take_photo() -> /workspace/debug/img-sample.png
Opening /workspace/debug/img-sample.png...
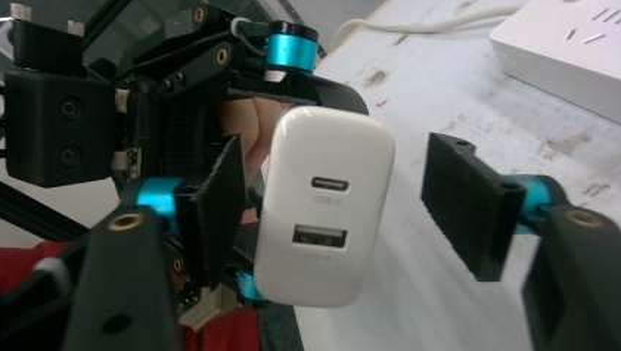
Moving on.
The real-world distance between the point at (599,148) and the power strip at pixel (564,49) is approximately 2.1 inches.
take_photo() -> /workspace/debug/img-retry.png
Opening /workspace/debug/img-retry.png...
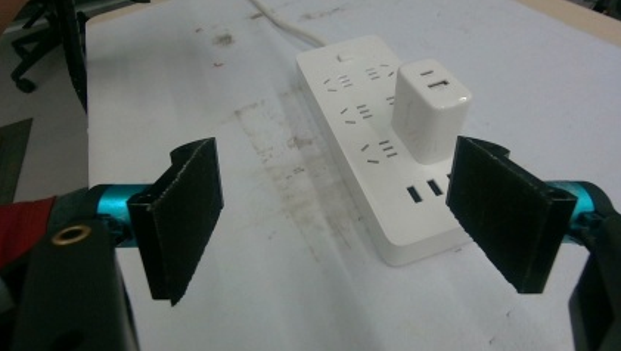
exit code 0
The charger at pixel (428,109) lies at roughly 7.2 inches from the camera.
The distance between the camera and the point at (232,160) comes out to 10.6 inches.
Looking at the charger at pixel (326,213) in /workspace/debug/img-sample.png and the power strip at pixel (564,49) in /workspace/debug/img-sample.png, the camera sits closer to the charger.
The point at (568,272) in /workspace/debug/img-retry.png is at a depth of 7.3 inches.
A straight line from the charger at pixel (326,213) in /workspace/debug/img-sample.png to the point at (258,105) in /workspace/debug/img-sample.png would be 4.8 inches long.
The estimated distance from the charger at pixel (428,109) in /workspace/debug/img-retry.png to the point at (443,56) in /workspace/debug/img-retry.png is 7.2 inches.
